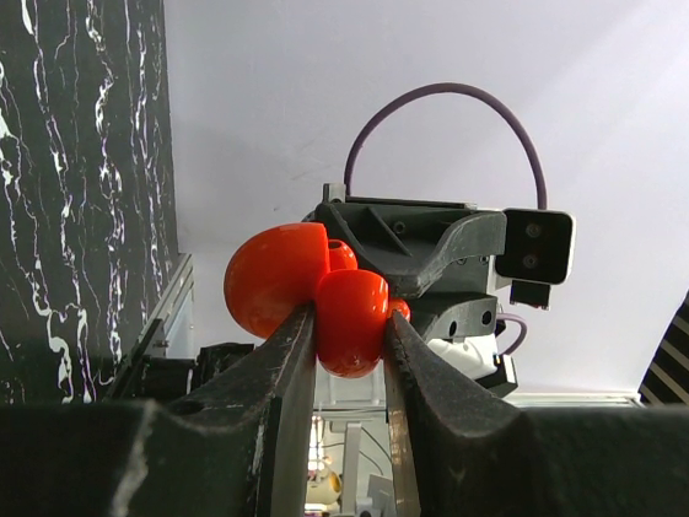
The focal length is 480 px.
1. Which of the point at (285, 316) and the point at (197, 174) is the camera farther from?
the point at (197, 174)
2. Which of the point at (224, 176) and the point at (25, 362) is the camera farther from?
the point at (224, 176)
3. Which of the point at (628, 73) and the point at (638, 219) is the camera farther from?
the point at (638, 219)
